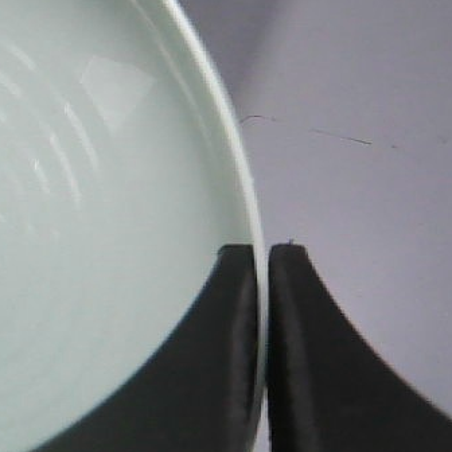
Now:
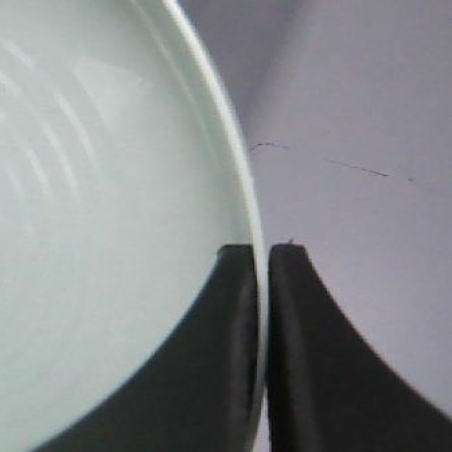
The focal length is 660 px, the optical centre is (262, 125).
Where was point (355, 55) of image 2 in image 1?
[339, 34]
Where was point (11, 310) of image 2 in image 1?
moved
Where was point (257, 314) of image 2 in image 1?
on the gripper
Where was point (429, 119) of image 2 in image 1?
[410, 91]
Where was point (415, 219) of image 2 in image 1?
[397, 183]
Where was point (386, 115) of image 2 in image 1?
[369, 88]
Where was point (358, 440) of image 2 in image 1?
on the gripper
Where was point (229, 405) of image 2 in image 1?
on the gripper
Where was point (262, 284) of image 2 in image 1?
on the gripper
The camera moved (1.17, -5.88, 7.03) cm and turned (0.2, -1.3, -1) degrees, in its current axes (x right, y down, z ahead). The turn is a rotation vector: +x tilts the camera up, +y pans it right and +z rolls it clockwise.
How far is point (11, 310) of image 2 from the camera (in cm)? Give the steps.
Match in image 1: it moved, so can't triangulate
Depth by eye ≈ 14.7 cm
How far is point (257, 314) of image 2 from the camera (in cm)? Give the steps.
Match in image 1: it moves with the camera, so can't triangulate
Depth by eye ≈ 10.0 cm
